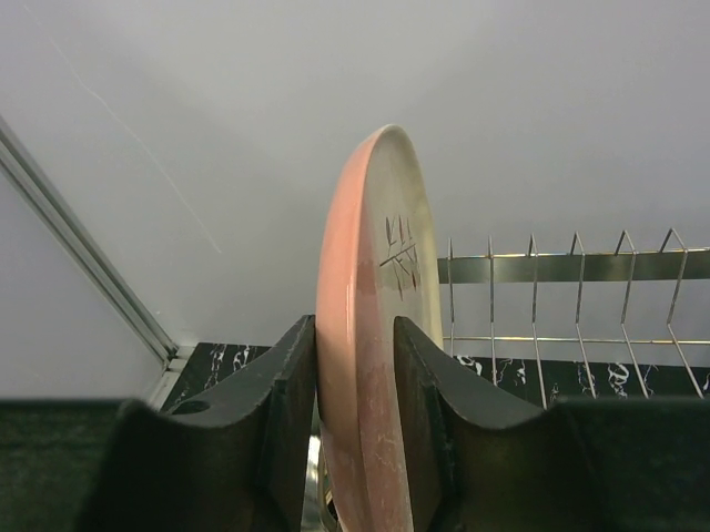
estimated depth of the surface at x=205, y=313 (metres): 0.768
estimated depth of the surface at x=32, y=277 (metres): 0.614
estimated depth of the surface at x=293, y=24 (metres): 0.401
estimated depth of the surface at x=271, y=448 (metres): 0.075
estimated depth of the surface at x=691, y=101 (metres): 0.380
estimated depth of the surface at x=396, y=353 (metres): 0.140
